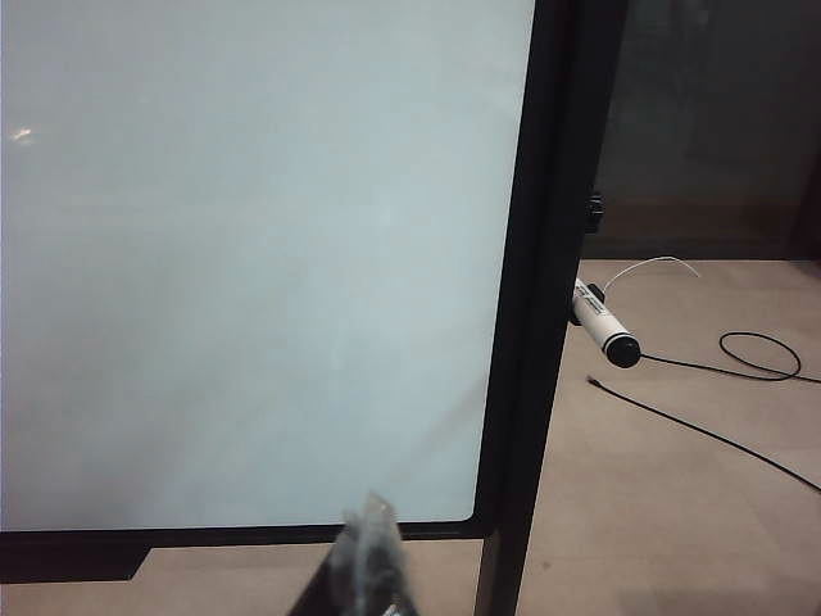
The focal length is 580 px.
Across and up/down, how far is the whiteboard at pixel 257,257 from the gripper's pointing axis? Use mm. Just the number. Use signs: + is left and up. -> [77, -52]
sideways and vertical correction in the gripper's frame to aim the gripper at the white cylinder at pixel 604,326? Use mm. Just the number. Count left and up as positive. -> [-94, -71]
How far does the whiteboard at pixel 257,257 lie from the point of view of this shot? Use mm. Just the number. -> 297
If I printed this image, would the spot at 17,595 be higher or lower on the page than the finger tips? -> lower
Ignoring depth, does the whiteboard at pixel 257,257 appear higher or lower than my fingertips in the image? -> higher
